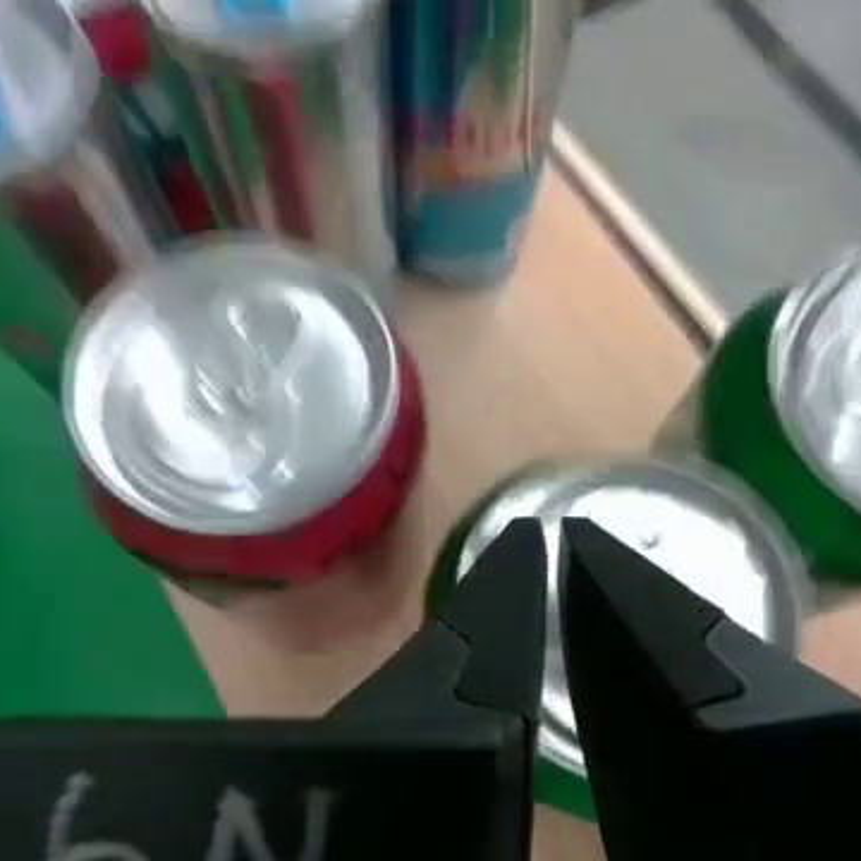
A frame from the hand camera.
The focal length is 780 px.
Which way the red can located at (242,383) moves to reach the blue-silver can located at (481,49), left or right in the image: right.
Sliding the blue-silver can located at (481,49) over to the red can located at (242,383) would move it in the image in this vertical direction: down.
